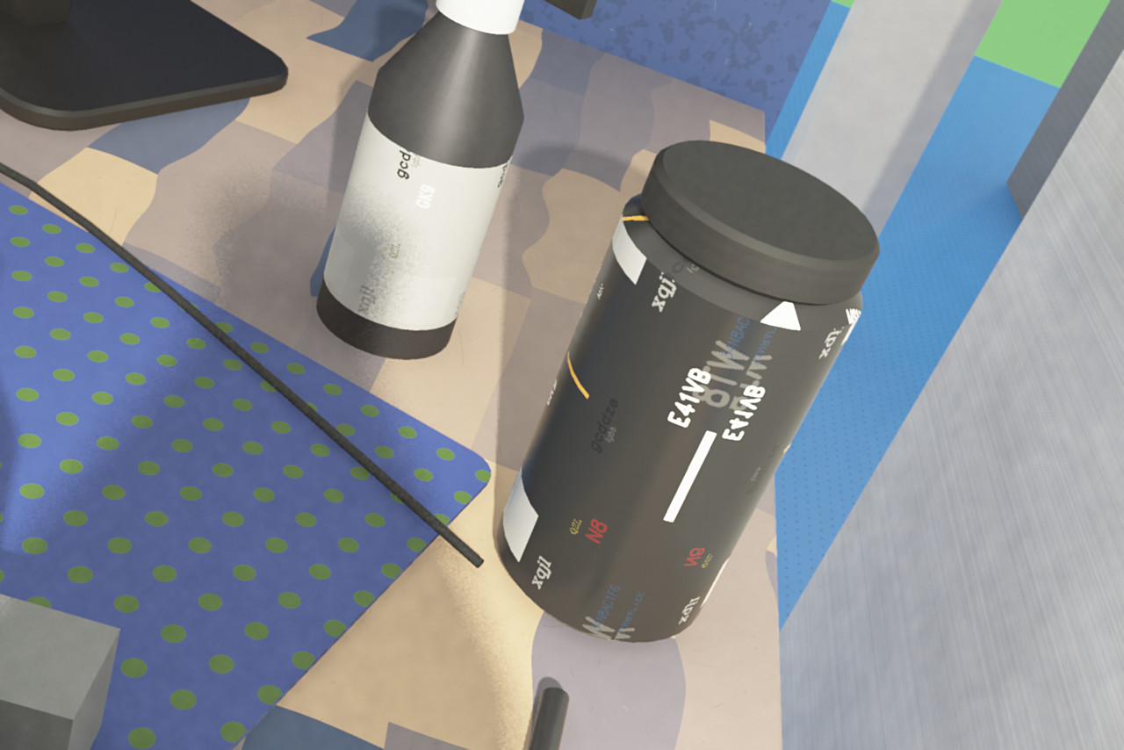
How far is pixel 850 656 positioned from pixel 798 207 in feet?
2.283

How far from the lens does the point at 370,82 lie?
737mm

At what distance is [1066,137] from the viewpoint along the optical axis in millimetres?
3167

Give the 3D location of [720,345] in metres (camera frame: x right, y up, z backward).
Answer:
(0.044, 0.008, -0.356)

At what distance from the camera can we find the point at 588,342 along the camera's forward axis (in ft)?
1.266

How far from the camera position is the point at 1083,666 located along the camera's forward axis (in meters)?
0.667

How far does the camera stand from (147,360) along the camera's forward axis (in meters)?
0.462

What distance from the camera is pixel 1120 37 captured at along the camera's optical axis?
10.021 ft

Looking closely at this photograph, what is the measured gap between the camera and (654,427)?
1.227 feet

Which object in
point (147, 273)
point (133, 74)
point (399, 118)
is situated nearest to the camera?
point (399, 118)

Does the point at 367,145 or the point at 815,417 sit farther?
the point at 815,417

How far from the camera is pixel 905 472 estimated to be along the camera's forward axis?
1019mm

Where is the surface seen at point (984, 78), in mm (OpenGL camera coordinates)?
(1425, 999, -4343)

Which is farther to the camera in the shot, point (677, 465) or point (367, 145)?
point (367, 145)

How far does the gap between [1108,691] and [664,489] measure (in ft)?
1.210

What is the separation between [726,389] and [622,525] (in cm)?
5.8

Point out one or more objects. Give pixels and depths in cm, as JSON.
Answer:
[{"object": "bottle", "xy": [424, 183], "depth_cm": 47.5}]

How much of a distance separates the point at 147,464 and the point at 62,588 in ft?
0.203
